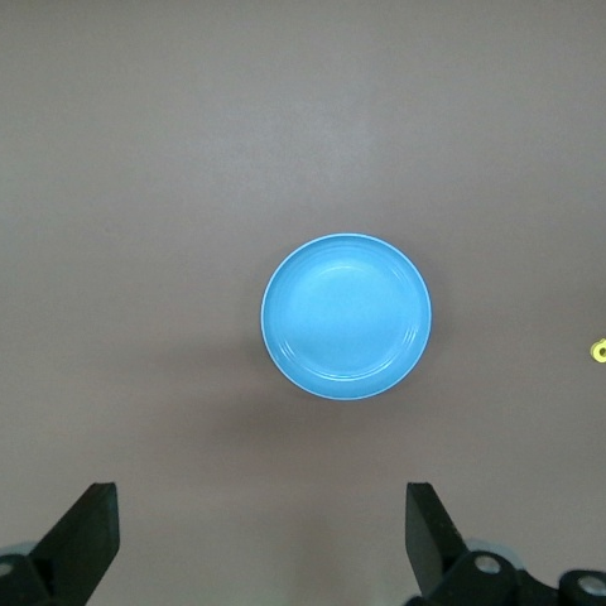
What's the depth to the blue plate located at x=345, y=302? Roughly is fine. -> 58 cm, roughly.
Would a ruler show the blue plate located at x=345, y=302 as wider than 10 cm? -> yes
